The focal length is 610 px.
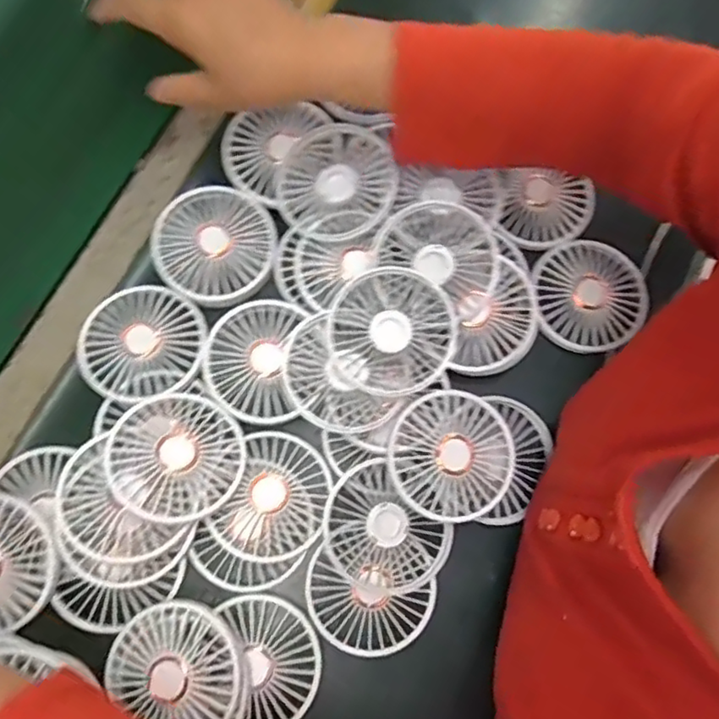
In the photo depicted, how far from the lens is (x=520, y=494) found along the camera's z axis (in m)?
0.442

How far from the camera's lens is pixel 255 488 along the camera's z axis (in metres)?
0.420

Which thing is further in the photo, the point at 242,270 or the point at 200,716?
the point at 242,270

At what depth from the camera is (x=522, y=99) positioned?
1.218ft

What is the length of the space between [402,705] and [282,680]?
0.288ft

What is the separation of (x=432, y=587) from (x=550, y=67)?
341mm

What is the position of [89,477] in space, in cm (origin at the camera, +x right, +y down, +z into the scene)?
(-17.8, 7.8, 40.2)

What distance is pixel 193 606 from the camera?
15.60 inches

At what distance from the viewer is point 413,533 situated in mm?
423

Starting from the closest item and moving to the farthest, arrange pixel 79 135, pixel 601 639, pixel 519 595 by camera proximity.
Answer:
pixel 601 639 → pixel 519 595 → pixel 79 135

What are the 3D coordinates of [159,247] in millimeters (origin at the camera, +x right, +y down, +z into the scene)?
(-148, -83, 450)

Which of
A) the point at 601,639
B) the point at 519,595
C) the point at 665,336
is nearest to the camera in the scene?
the point at 601,639

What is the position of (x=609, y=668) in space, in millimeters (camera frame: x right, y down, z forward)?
(105, 129, 255)

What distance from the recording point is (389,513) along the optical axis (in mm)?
423

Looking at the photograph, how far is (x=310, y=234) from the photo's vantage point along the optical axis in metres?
0.451

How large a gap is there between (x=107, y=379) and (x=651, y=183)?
37.6 cm

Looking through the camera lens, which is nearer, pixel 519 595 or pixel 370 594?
pixel 519 595

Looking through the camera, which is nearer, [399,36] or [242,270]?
[399,36]

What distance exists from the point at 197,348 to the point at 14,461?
14.8 centimetres

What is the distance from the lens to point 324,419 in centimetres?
42.7

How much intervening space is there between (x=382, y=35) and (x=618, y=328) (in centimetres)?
26.8

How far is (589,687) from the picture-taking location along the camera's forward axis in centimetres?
26.1

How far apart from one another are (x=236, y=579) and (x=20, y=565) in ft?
0.454
